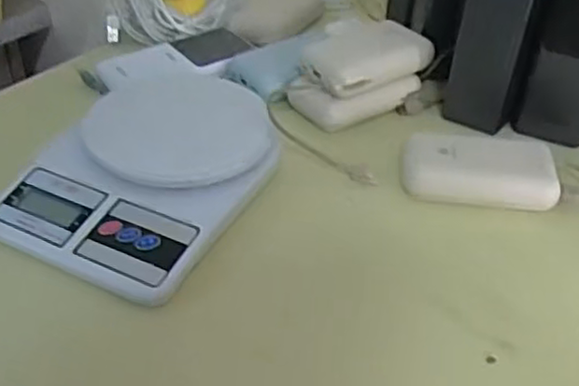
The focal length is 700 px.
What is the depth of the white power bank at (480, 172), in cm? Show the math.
Edge pixels: (400, 162), (559, 178)
True size ≈ 11.5 cm
Size in the image = sqrt((559 - 400)^2 + (178 - 162)^2) = 160 px
Depth = focal length * true size / size in the image = 700 * 11.5 / 160 = 50.3 cm
